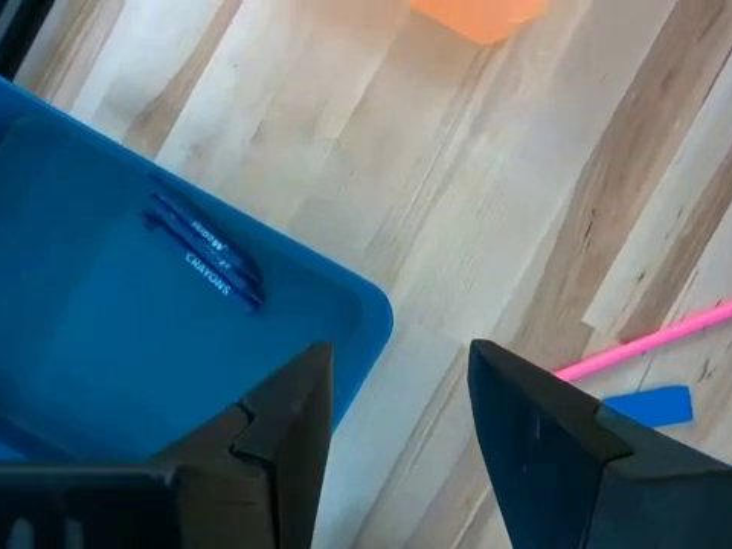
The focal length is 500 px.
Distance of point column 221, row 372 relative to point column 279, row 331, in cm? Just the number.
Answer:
4.2
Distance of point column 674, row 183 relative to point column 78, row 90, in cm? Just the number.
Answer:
36.1
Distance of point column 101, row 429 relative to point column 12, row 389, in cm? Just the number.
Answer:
5.8
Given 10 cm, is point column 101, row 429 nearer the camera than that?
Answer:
Nope
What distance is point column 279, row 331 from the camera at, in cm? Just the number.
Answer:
29.4
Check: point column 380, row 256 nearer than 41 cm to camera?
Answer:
Yep
